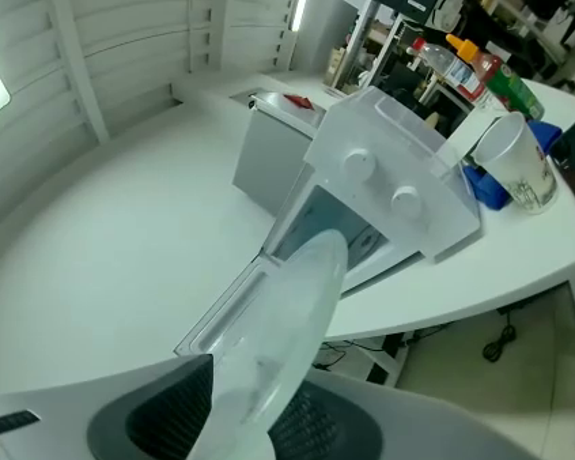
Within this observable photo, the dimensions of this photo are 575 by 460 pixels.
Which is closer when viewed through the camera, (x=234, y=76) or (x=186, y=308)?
(x=186, y=308)

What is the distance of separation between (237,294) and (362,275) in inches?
11.78

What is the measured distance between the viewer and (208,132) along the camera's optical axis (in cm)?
162.7

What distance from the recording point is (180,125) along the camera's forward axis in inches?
63.01

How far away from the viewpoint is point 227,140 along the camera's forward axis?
1609mm

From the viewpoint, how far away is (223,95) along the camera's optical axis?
1.713 meters

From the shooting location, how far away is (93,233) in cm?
85.4

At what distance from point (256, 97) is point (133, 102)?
151.9 centimetres

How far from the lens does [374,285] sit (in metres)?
0.435

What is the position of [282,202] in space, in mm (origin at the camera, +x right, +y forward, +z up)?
(-29, 1187, 160)

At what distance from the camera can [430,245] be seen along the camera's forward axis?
0.289 meters

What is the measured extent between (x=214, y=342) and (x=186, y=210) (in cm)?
91.6

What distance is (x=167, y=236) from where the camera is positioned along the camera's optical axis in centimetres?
99.8

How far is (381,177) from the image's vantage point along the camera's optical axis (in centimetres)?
27.5

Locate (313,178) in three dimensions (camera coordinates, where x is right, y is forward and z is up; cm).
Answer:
(4.5, 36.1, 8.8)

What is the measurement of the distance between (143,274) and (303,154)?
980 millimetres

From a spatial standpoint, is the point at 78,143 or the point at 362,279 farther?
the point at 78,143

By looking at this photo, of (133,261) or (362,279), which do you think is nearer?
(362,279)

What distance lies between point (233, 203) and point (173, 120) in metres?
1.168

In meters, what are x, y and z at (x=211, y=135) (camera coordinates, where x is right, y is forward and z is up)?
(-0.610, 1.609, 0.816)

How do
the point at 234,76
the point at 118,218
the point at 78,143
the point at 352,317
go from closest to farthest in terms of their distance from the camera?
the point at 352,317
the point at 118,218
the point at 78,143
the point at 234,76

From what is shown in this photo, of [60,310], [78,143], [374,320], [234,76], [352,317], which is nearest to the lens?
[374,320]

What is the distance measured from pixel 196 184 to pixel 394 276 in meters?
1.247
